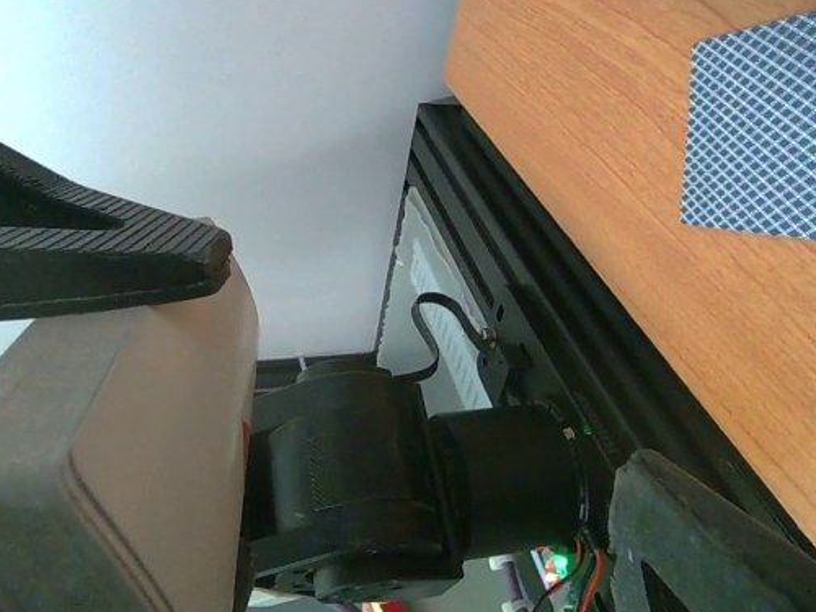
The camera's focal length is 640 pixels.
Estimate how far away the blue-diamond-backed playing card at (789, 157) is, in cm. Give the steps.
Actual size ≈ 6.2 cm
Endpoints: (789, 18), (789, 235)
Apparent size = 235 - 18 = 217 px
Depth = focal length × actual size / apparent size = 640 × 6.2 / 217 = 18.3 cm
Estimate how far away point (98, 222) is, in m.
0.10
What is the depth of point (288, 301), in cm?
60.7
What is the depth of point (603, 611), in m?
0.26
